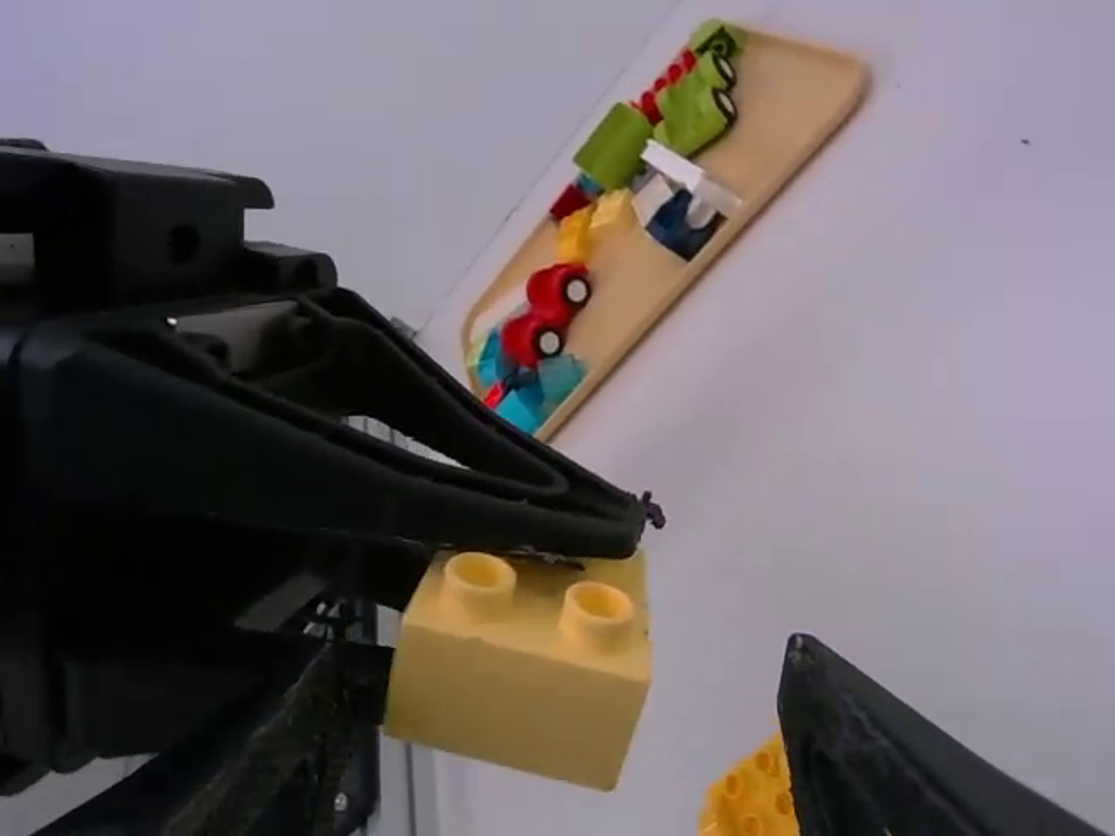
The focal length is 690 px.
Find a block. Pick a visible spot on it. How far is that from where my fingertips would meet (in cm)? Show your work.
Where the fingertips would meet: pixel (564, 676), depth: about 9.5 cm
Block: pixel (520, 671), depth: about 8.5 cm
Ahead = object depth - fingertip depth = 8.5 - 9.5 = -1.0 cm
Right of the fingertips: about -0.6 cm
Down from the fingertips: about -0.4 cm
Total distance = sqrt(ahead^2 + right^2 + down^2) = sqrt((-1.0)^2 + (-0.6)^2 + (-0.4)^2) = 1.2 cm
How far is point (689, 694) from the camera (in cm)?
32.1
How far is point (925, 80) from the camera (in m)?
0.39
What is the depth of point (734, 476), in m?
0.36
